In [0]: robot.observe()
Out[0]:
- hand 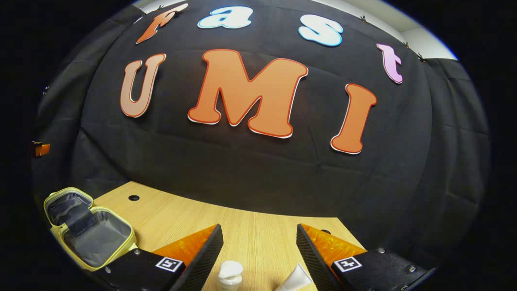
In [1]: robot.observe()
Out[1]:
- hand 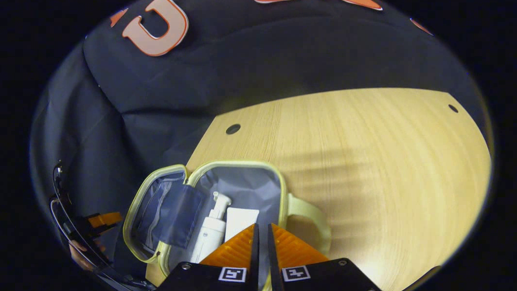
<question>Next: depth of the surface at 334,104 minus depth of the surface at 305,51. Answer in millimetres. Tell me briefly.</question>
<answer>by 83 mm</answer>
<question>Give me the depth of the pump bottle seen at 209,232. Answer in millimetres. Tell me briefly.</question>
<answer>Estimated at 206 mm.</answer>
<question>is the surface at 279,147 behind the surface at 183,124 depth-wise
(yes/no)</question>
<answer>No</answer>
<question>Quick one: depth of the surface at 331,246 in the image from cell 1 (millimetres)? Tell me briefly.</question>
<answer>Somewhere near 163 mm.</answer>
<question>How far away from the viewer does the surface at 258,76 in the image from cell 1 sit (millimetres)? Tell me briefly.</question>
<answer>Looks like 423 mm.</answer>
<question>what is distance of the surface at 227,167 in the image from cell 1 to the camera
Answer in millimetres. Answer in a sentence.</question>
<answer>That's 280 mm.</answer>
